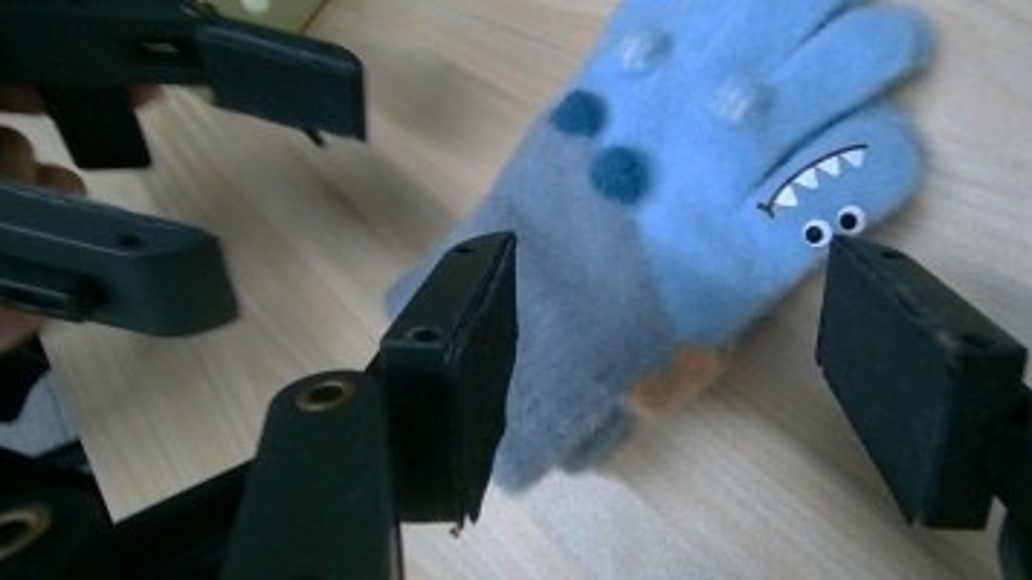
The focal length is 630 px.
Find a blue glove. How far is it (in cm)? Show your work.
Location: (723, 152)
Edge pixels: (564, 94), (767, 310)
Span in pixels = √((767 - 564)² + (310 - 94)²) = 296 px
Actual span ≈ 6.8 cm
Depth = focal length × actual span / span in pixels = 630 × 6.8 / 296 = 14.5 cm
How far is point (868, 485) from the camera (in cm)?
11.9
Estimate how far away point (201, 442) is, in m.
0.205
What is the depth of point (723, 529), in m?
0.128
